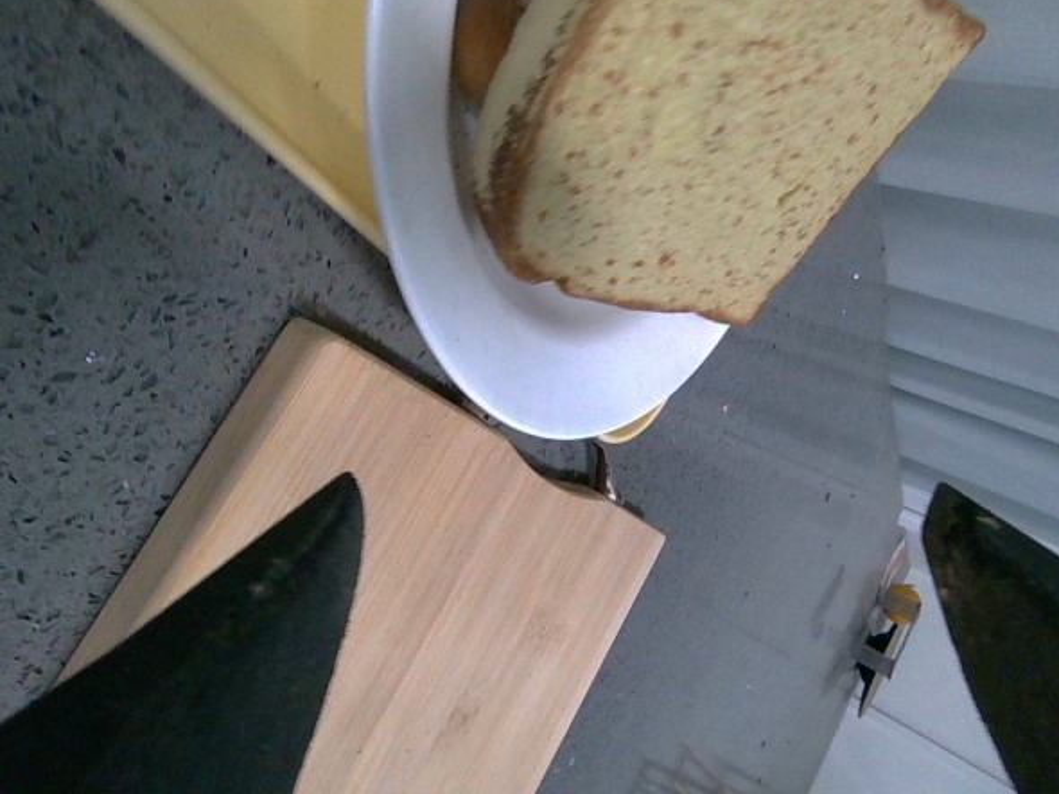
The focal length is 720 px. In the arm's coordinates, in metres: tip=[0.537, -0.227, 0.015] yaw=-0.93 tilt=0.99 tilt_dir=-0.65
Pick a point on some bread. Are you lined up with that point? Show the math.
Bread: pixel (700, 88)
Where the gripper would land if it went straight down: (250, 378)
Gap right in the picture ~ 0.062 m
Gap up in the picture ~ 0.062 m
Picture right, in the arm's axes = (cos(yaw), sin(yaw)) = (cos(-0.93), sin(-0.93)) = (0.598, -0.802)
Picture up, in the arm's axes = (-sin(yaw), cos(yaw)) = (0.802, 0.598)
Move = gap right * picture right + gap up * picture up = 0.062 * (0.598, -0.802) + 0.062 * (0.802, 0.598) = (0.087, -0.013) m
Target = tip + move = (0.537, -0.227) + (0.087, -0.013) = (0.624, -0.240) m
Length of the move = sqrt(0.087**2 + (-0.013)**2) = 0.088 m
Lined up (within 0.02 m)? 0.088 >= 0.02, so no
